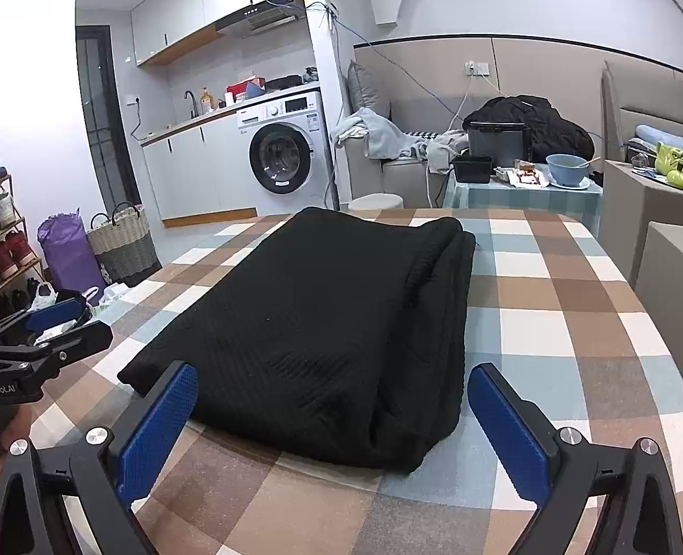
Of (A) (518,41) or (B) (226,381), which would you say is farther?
(A) (518,41)

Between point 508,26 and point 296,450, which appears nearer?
point 296,450

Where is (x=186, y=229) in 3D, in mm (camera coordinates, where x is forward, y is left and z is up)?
(2764, 1435, 448)

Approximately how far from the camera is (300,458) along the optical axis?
180 millimetres

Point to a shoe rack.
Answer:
(2, 233)

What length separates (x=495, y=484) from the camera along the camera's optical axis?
0.140m

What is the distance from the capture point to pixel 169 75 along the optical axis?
2.507 m

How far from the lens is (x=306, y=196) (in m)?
2.253

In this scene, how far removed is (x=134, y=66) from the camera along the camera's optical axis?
2.119 metres

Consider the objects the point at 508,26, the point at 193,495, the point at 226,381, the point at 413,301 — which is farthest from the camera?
the point at 508,26

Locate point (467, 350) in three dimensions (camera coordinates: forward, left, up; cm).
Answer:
(24.4, -10.2, -5.9)

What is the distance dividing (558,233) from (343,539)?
1.604 ft

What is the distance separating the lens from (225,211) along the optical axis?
255.9 cm

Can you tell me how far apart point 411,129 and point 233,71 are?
1.666 metres

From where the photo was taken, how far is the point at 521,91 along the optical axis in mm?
1945

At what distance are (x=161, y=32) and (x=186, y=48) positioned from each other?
321 millimetres

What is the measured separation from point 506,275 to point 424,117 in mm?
2289

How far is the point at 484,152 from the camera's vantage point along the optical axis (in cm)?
121.1
